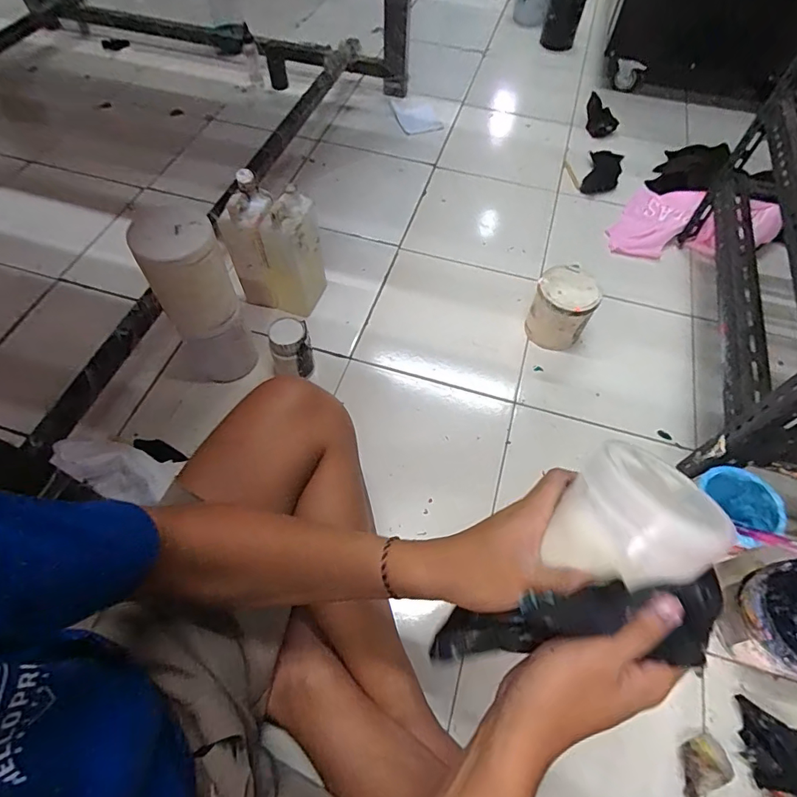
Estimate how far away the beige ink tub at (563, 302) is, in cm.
82.7
